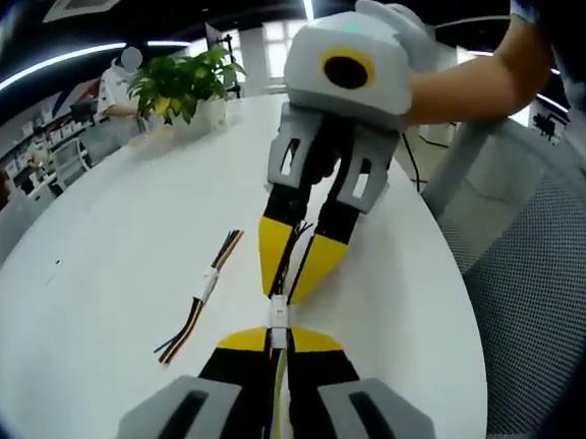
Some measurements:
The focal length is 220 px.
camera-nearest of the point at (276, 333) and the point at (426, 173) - the point at (276, 333)
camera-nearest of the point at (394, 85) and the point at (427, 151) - the point at (394, 85)
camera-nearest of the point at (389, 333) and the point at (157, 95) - the point at (389, 333)
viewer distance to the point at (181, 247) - 226 millimetres
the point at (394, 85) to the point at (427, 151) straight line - 2832 millimetres
